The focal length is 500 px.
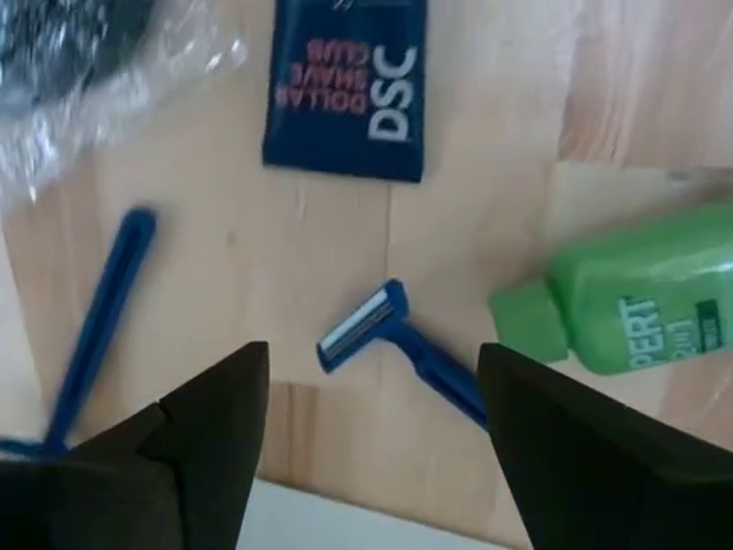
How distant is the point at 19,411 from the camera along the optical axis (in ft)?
0.592

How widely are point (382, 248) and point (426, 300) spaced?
2.1 centimetres

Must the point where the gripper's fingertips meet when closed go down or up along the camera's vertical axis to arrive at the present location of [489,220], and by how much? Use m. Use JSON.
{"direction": "up", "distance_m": 0.034}

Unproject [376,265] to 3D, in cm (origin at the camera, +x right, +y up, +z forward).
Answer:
(0.3, 0.3, 14.8)

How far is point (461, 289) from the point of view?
0.149m

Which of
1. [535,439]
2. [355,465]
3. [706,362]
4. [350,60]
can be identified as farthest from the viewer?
[355,465]

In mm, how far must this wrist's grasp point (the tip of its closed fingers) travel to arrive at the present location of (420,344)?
47

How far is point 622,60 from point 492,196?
4.4 cm

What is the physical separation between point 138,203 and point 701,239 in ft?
0.493

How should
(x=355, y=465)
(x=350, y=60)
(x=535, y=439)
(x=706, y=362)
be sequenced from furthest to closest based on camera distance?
(x=355, y=465), (x=706, y=362), (x=350, y=60), (x=535, y=439)

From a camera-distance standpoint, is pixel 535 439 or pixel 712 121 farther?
pixel 712 121

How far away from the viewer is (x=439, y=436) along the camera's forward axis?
167 millimetres

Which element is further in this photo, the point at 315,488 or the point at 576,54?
the point at 315,488

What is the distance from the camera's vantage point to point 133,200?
0.147 m

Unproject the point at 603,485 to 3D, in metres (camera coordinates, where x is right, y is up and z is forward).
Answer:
(0.031, -0.028, 0.067)

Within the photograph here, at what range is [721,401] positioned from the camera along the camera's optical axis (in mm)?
154

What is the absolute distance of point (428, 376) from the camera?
0.157 m

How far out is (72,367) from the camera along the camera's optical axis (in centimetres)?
16.8

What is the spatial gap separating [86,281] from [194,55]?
0.270ft

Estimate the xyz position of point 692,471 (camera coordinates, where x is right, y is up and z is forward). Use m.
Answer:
(0.037, -0.023, 0.059)

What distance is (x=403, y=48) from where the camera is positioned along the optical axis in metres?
0.118

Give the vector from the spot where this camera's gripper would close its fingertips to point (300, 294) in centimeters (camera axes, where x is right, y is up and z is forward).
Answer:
(-2.3, 1.3, 4.4)

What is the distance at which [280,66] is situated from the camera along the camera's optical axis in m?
0.125

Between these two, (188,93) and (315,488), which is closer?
(188,93)

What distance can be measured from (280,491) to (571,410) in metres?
0.134

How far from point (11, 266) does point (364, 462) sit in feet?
0.456

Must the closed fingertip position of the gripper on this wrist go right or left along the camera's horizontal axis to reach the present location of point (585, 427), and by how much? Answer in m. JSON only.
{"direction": "right", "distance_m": 0.028}
